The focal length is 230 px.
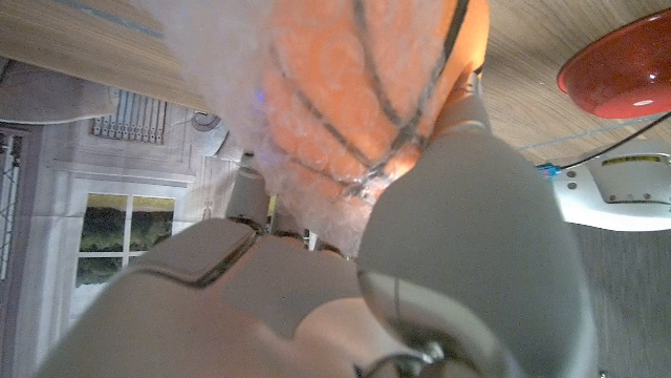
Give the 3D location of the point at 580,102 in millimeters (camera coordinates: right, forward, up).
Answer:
(342, 332, 125)

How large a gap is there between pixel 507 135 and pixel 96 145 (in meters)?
0.941

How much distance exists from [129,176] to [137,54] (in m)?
0.276

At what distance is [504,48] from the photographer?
306 mm

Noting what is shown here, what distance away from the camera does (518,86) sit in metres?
0.377

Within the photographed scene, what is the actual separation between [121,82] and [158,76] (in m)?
0.117

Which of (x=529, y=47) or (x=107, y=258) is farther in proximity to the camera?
(x=107, y=258)

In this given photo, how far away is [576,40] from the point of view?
28.5 centimetres

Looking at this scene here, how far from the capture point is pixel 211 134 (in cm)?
61.8

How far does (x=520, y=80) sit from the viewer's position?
14.25 inches

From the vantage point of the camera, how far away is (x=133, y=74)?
0.458m

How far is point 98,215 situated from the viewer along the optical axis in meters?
0.518

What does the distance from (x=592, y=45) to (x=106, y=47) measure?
27.91 inches

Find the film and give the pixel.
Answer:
[221,74]

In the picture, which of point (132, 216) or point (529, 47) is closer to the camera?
point (529, 47)

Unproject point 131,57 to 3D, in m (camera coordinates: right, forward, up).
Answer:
(-0.364, 0.407, 0.226)

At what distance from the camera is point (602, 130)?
18.80 inches

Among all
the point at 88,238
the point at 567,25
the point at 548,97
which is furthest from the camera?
the point at 88,238
